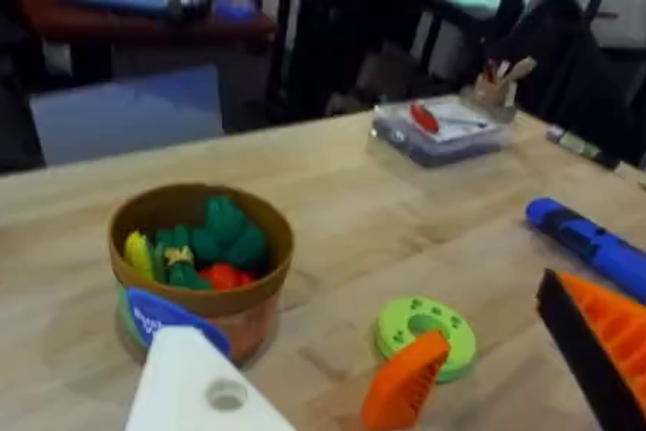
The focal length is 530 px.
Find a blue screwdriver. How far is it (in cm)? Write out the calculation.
Position in the image: (637, 272)
Opposite edges: (609, 279), (630, 245)
Size in the image = √((630 − 609)² + (279 − 245)²) = 40 px
Actual size ≈ 4.3 cm
Depth = focal length × actual size / size in the image = 530 × 4.3 / 40 = 57.0 cm
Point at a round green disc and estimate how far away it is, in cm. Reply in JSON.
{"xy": [412, 314], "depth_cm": 48.4}
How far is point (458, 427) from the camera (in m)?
0.417
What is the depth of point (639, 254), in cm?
58.6
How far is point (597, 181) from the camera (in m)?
0.825
